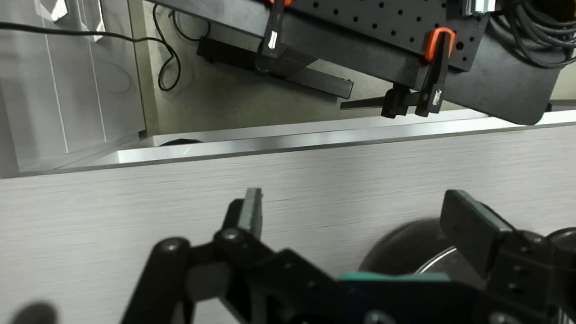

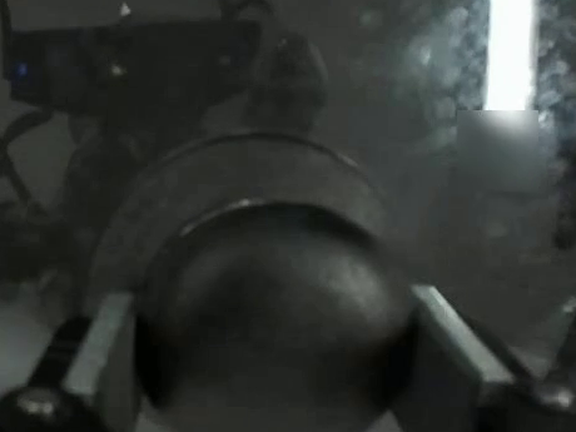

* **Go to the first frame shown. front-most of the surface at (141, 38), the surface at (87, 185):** the surface at (87, 185)
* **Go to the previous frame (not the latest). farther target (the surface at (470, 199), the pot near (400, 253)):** the pot near (400, 253)
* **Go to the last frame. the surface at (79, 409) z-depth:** 117 millimeters
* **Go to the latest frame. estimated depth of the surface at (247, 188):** 167 millimeters
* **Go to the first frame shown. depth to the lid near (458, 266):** 443 millimeters
